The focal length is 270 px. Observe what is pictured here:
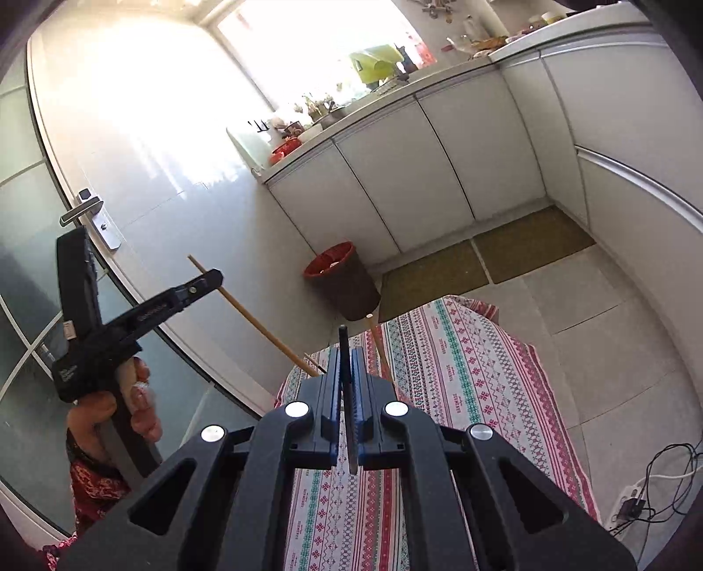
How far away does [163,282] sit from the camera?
0.613 metres

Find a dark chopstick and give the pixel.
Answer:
[344, 347]

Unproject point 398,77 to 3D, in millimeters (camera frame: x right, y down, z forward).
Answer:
(273, -1134, 1096)

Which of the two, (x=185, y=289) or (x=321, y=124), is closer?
(x=185, y=289)

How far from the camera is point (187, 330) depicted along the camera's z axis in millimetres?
549

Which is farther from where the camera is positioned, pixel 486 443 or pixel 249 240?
pixel 249 240

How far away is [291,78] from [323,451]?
1.954 meters

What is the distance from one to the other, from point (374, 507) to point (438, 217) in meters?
1.145

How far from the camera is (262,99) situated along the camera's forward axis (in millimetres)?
1453

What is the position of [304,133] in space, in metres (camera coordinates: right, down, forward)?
(-0.219, -0.811, 1.225)

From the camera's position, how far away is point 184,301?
161 millimetres

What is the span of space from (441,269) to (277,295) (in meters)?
0.727

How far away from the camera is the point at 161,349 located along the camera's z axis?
0.489 metres

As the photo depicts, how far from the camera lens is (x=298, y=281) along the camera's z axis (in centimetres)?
119.3

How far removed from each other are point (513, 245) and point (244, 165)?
126.4 cm

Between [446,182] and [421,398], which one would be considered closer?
[421,398]

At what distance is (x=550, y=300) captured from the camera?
0.703 m

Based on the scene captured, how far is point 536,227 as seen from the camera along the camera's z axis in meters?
0.987
